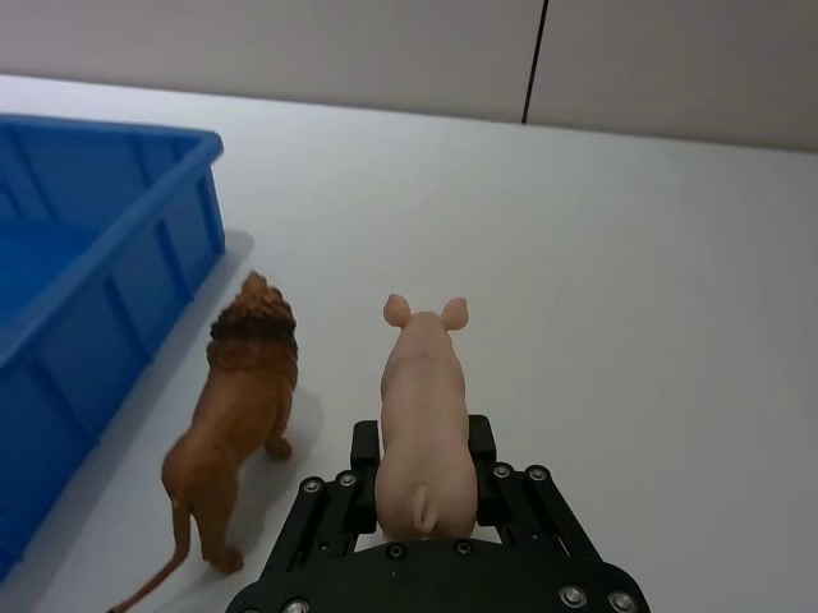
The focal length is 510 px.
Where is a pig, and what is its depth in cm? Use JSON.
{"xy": [419, 382], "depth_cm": 15.7}
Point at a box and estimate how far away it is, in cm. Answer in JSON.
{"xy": [127, 273], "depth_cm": 21.8}
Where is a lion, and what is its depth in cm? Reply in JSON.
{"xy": [235, 408], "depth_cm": 17.2}
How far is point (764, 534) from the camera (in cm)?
20.1
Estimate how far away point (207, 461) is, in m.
0.16
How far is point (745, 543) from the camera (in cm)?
19.8
